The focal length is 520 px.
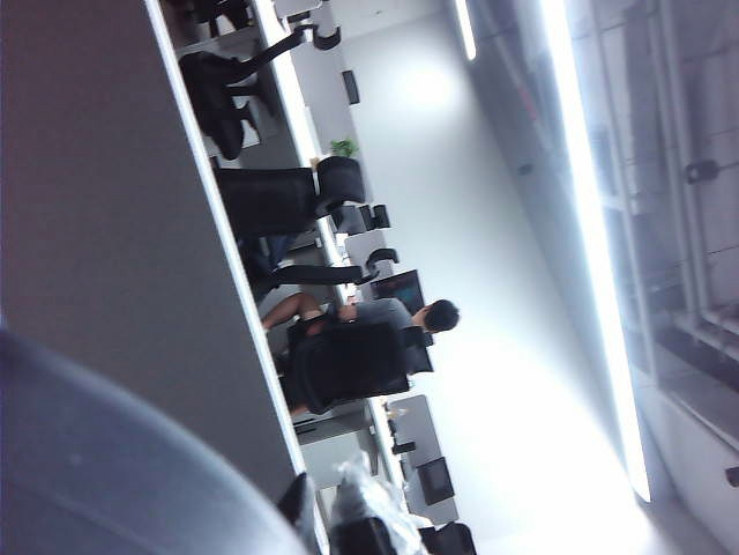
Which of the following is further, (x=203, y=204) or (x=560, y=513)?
(x=560, y=513)

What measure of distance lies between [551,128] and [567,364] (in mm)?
2064

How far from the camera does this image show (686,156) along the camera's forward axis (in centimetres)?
325.8

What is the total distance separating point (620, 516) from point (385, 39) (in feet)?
15.748

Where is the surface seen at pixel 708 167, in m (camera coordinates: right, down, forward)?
(1.967, -0.643, 3.122)

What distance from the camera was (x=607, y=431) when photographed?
443.1cm

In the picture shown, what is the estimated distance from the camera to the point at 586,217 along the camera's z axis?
398.6 centimetres

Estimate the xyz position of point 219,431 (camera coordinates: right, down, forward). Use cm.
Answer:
(-10.9, 10.9, 36.9)

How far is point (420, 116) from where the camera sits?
5.125m

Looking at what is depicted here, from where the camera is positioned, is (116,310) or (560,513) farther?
(560,513)

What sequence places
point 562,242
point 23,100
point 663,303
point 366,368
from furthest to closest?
point 562,242 → point 663,303 → point 366,368 → point 23,100

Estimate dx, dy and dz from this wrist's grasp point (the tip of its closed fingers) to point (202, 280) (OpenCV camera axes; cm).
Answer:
(-11.0, -3.4, 26.4)

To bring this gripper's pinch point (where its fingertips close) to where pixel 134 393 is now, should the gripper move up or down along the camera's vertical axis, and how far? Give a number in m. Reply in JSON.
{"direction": "down", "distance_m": 0.045}

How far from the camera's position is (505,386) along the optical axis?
452.8cm

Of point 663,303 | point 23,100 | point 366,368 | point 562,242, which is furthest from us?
point 562,242

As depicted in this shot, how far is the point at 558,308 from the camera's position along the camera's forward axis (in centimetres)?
464.6

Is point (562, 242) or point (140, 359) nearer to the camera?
point (140, 359)

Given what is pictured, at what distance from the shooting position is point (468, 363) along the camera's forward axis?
4.578 metres

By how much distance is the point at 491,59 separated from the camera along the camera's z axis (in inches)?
204.06

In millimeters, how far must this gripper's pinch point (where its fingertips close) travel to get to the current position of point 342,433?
3431

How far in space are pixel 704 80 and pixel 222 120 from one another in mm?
2836

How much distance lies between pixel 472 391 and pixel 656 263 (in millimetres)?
1762

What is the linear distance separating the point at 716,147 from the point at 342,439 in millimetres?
2912

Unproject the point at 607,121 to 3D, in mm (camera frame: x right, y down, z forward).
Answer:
(1649, -1094, 3756)

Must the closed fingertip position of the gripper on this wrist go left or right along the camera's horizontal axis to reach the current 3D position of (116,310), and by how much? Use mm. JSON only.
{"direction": "left", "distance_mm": 167}

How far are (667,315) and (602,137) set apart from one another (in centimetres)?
138.3

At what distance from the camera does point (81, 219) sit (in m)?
0.350
